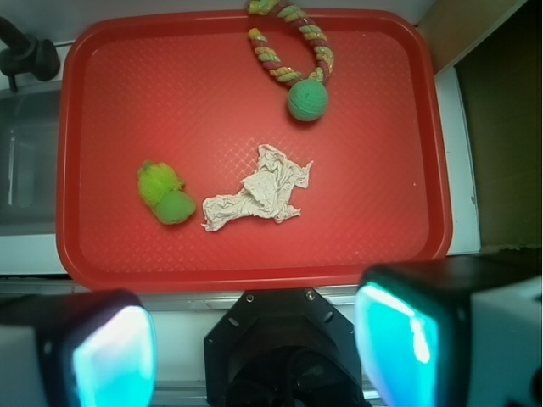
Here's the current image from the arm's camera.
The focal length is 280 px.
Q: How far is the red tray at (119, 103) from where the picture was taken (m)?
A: 0.305 m.
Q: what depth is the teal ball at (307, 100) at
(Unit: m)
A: 0.270 m.
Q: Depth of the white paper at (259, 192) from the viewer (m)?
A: 0.270 m.
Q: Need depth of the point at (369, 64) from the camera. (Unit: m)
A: 0.310 m.
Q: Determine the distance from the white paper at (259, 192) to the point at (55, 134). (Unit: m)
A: 0.245 m.
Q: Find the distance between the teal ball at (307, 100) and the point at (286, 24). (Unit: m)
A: 0.108 m.
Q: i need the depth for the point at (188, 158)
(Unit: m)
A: 0.300 m.
